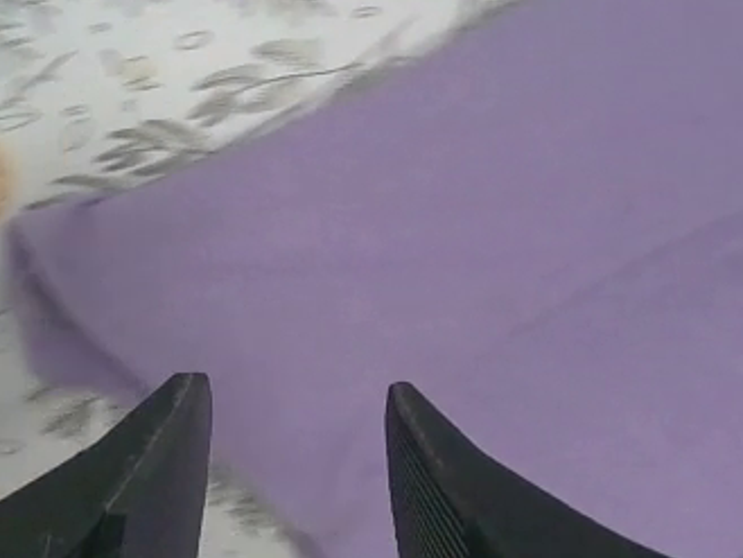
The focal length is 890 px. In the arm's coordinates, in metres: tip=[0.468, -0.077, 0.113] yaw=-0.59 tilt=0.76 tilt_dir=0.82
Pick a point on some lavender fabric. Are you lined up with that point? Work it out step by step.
Lavender fabric: pixel (689, 227)
Spot straight below the gripper: (240, 310)
Gap right in the image ≈ 0.132 m
Gap up in the image ≈ 0.024 m
Image right, in the arm's axes = (cos(yaw), sin(yaw)) = (cos(-0.59), sin(-0.59)) = (0.831, -0.556)
Image up, in the arm's axes = (-sin(yaw), cos(yaw)) = (0.556, 0.831)
Move = gap right × image right + gap up × image up = 0.132 × (0.831, -0.556) + 0.024 × (0.556, 0.831) = (0.123, -0.053) m
New position = tip + move = (0.468, -0.077) + (0.123, -0.053) = (0.591, -0.130) m
Distance to move = √(0.123² + (-0.053)²) = 0.134 m
Lined up (within 0.02 m)? 0.134 ≥ 0.02, so no
